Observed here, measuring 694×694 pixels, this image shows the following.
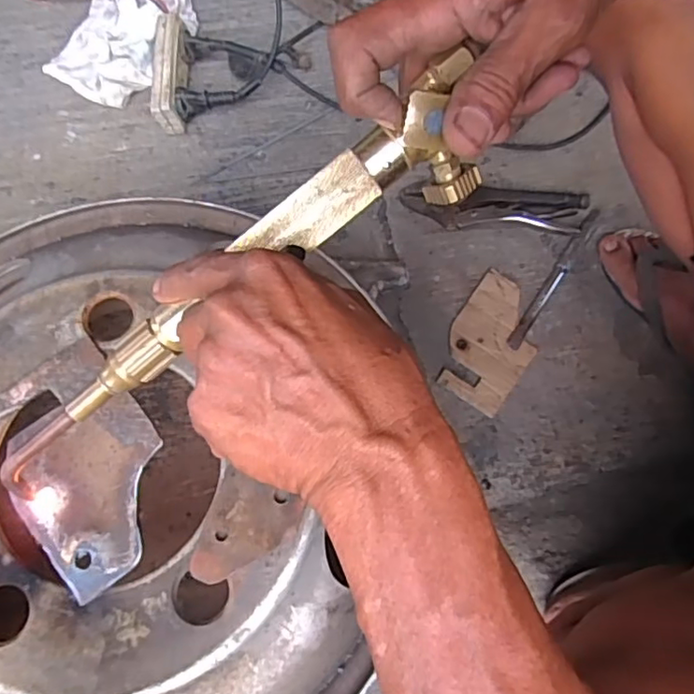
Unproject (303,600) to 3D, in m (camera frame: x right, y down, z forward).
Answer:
(-0.027, 0.159, 0.367)

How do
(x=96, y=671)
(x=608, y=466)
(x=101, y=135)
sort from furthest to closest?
(x=101, y=135) > (x=608, y=466) > (x=96, y=671)

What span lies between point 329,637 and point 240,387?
0.23 meters

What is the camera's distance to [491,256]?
677mm

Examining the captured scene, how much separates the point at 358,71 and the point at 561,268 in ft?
1.63

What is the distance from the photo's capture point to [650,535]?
1.893 feet

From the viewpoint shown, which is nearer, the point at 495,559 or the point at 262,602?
the point at 495,559

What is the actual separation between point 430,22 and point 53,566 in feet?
1.19

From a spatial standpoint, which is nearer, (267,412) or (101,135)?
(267,412)

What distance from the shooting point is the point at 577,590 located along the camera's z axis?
528mm

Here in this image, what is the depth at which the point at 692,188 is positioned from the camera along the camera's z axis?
410 millimetres

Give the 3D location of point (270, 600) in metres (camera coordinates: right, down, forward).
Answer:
(-0.047, 0.156, 0.360)

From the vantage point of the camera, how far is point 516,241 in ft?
2.26

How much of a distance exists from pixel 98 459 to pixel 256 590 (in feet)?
0.43

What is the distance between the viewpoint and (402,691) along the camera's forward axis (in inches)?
7.32

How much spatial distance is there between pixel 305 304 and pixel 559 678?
0.486 feet

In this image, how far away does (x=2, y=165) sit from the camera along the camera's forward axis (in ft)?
2.24

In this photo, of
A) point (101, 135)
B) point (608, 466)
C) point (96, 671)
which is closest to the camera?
point (96, 671)

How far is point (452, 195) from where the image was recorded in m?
0.29

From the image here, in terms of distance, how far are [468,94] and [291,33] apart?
614mm

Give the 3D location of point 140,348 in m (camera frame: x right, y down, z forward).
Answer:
(-0.103, 0.001, 0.292)

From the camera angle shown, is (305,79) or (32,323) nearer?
(32,323)

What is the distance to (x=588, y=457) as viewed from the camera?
2.031 feet
